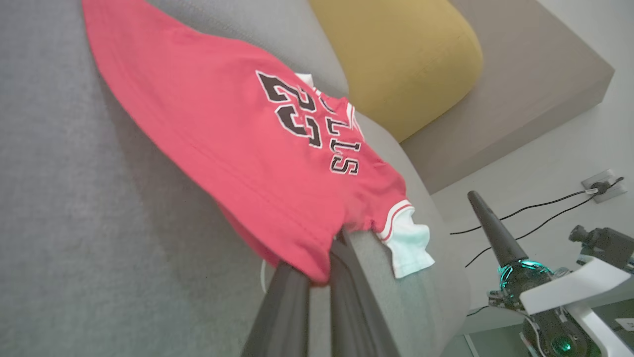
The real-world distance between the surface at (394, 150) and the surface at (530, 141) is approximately 68.5 cm.
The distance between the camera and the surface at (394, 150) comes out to 54.7 cm.
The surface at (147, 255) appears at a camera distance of 13.6 cm.
